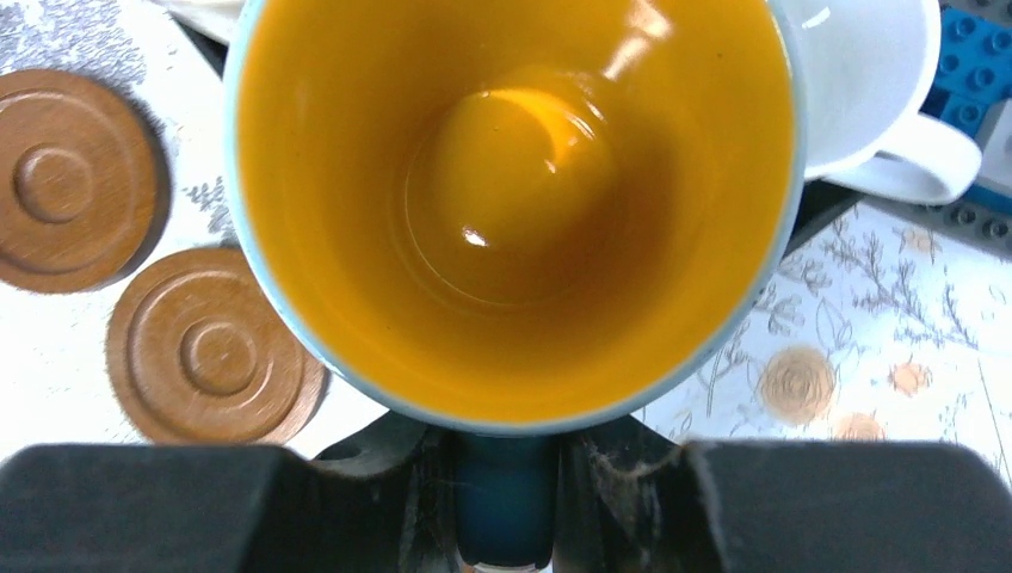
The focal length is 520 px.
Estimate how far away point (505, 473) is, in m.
0.099
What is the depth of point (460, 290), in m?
0.135
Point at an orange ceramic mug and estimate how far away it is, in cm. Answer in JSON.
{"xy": [518, 161], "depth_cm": 13.0}
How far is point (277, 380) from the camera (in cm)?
25.5
